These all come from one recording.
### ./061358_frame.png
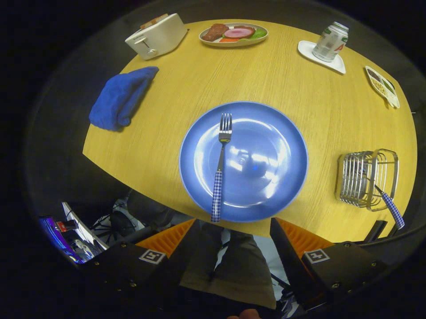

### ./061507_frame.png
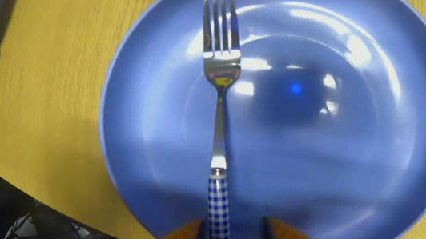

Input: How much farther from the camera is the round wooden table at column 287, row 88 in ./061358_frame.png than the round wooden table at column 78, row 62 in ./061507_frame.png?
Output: 5.5 centimeters
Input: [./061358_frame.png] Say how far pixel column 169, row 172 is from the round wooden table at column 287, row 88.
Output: ~30.3 centimeters
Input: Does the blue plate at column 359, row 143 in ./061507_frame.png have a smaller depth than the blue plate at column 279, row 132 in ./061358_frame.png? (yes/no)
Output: yes
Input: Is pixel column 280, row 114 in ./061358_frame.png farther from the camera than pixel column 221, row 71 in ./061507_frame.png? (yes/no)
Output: yes
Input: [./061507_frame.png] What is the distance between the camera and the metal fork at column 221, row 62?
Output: ~14.5 centimeters
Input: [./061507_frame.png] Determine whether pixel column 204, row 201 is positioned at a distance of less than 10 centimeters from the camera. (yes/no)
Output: no
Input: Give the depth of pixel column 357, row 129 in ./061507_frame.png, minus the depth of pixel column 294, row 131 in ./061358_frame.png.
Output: -6.1 centimeters
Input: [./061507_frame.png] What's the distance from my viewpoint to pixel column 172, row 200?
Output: ~15.8 centimeters
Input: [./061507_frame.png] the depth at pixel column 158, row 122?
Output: ~15.8 centimeters
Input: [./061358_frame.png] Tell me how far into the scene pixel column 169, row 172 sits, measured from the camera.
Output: ~27.0 centimeters
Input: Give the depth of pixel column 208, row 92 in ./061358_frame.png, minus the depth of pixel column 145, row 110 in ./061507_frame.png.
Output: 11.4 centimeters
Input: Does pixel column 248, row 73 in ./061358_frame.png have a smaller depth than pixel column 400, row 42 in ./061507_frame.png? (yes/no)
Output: no
